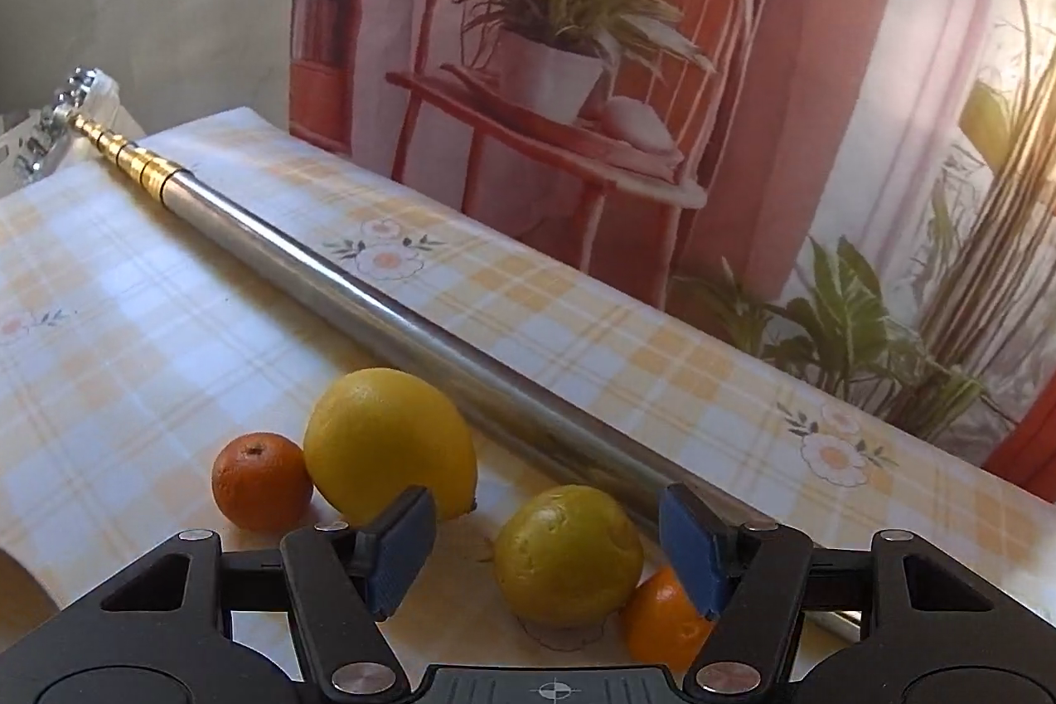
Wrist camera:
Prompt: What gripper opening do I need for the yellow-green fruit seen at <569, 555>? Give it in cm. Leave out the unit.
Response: 4.8

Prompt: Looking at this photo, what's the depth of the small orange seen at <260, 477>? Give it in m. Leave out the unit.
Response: 0.195

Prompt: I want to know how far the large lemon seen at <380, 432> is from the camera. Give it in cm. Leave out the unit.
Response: 19.6

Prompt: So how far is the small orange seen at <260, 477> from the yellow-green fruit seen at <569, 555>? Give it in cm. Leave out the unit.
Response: 10.7

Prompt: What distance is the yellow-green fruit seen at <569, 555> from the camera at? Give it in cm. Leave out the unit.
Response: 18.4

